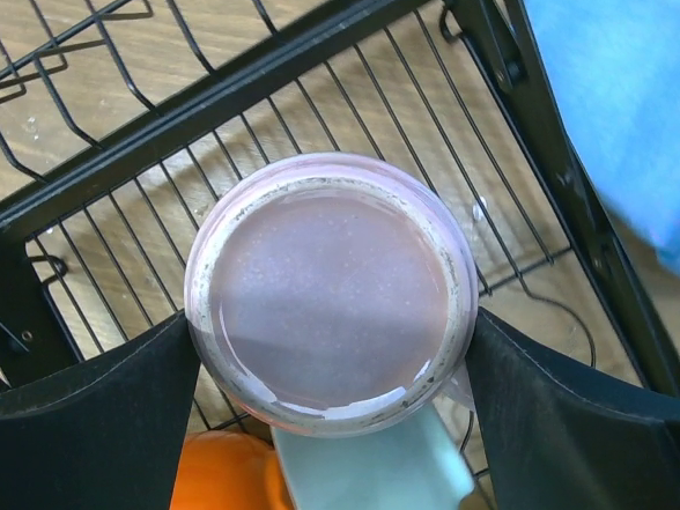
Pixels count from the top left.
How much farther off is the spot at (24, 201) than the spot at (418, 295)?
2.8 centimeters.

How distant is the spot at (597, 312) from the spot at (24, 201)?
27.6 centimeters.

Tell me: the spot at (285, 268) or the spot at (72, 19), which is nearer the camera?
The spot at (285, 268).

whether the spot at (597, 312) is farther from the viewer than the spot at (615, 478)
Yes.

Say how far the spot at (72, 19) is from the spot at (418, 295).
28.4 centimeters.

